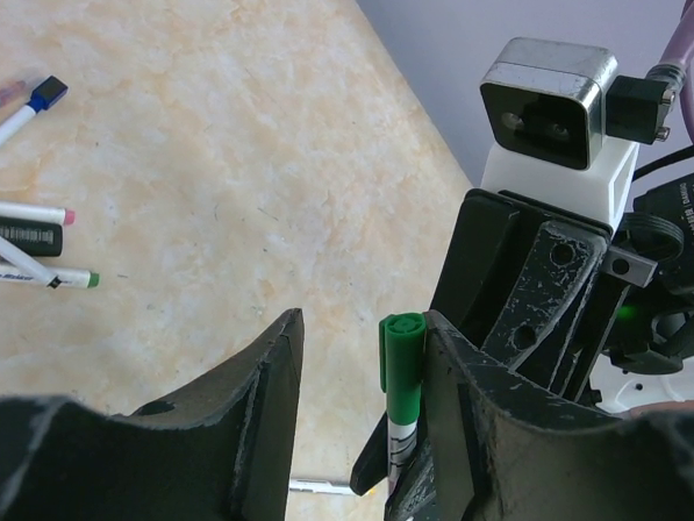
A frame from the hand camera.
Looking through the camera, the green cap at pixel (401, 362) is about 13.2 cm away.
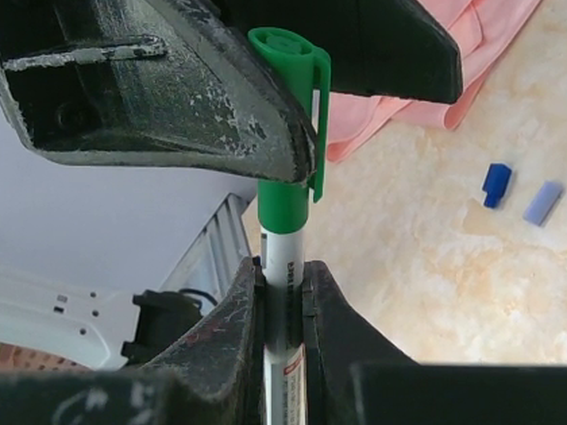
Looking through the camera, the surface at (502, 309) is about 35.7 cm away.
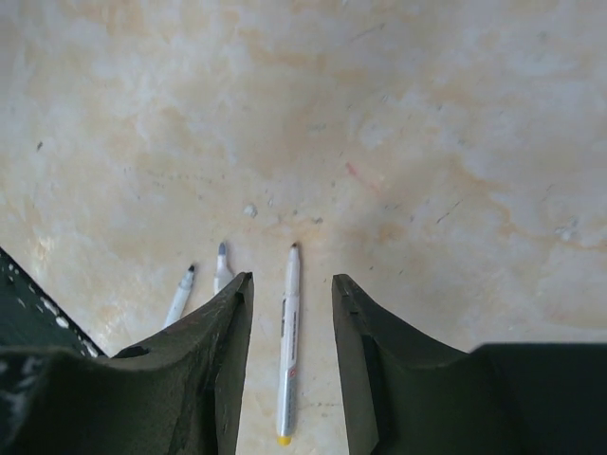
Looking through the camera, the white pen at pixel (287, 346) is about 23.5 cm away.
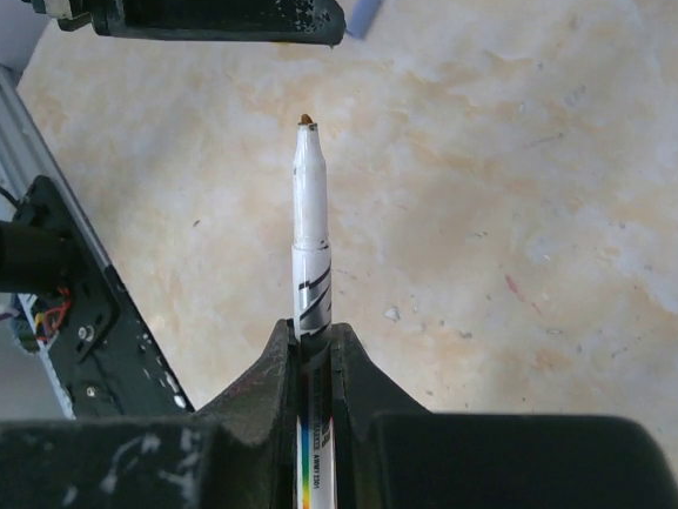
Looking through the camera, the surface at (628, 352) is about 20.6 cm away.
